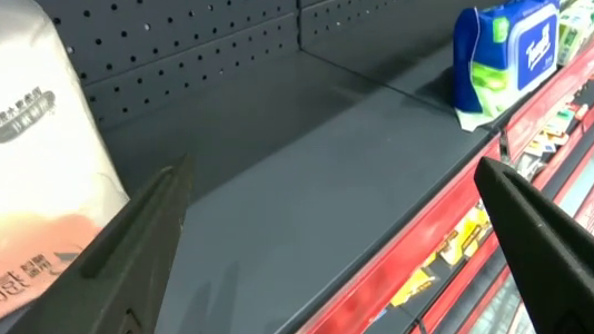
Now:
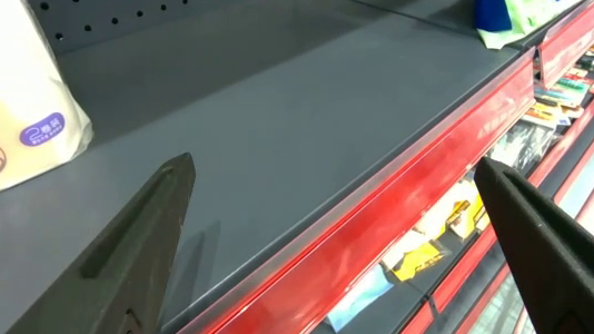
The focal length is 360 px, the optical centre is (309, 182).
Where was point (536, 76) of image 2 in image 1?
[503, 152]
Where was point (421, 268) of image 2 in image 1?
[412, 294]
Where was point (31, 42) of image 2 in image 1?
[107, 173]
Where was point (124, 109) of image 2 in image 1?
hidden
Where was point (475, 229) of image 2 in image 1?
[463, 256]
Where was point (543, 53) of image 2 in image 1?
[509, 132]
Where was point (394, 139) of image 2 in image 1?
[380, 224]
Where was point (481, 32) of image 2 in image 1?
[457, 112]
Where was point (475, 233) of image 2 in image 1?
[463, 259]
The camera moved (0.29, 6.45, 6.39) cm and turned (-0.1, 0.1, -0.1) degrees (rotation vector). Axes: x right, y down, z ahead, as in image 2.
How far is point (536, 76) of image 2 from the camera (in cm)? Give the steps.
Same point in image 1: (503, 152)
Lens distortion: small
Without the rotation = (503, 152) rotated by (0.1, -0.1, 0.1) degrees = (502, 152)
Shift in y = 152 - 76 = 76 px
Pixels from centre = 152 - 182 = -30 px
Depth = (focal length × move down - pixels from centre × move ahead) / shift = (360 × 6.45 - (-30) × 6.39) / 76 = (2322 - (-191.7)) / 76 = 2513.7 / 76 = 33.1 cm
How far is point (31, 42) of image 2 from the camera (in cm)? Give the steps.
Same point in image 1: (107, 173)
Lens distortion: small
Without the rotation = (107, 173) rotated by (0.1, -0.1, 0.1) degrees = (106, 172)
Shift in y = 172 - 42 = 130 px
Pixels from centre = 172 - 182 = -10 px
Depth = (focal length × move down - pixels from centre × move ahead) / shift = (360 × 6.45 - (-10) × 6.39) / 130 = (2322 - (-63.9)) / 130 = 2385.9 / 130 = 18.4 cm
